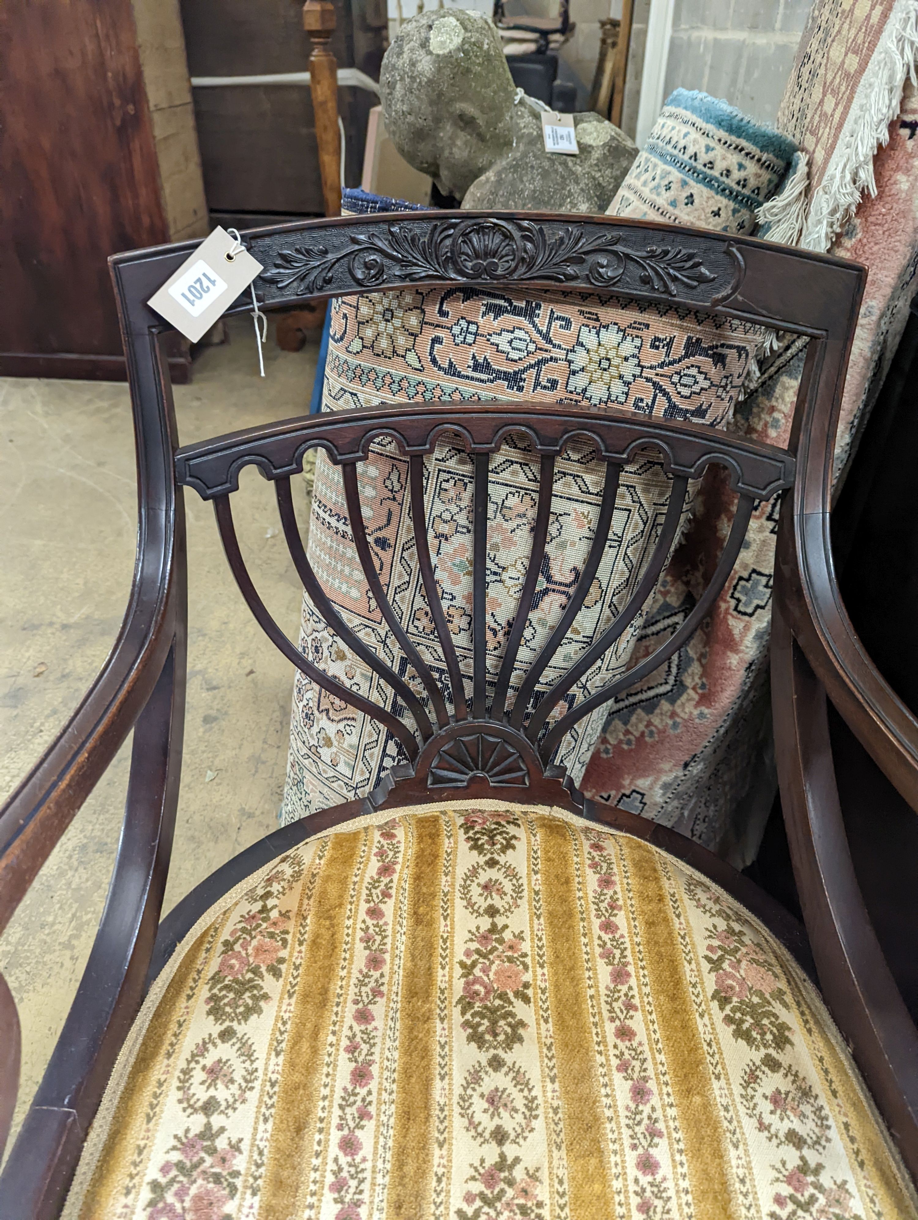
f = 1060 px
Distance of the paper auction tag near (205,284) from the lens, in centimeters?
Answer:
67.6 cm
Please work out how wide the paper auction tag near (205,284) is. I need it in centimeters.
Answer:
4.0 cm
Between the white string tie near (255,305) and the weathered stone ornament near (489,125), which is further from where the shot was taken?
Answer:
the weathered stone ornament
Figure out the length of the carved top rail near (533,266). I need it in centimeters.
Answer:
49.0 cm
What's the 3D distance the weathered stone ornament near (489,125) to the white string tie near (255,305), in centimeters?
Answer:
71.4 cm
